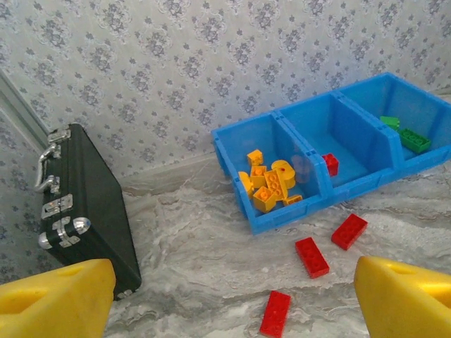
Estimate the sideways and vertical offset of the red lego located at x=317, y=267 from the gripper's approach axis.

right by 0.141 m, down by 0.268 m

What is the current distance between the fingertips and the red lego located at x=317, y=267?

about 0.406 m

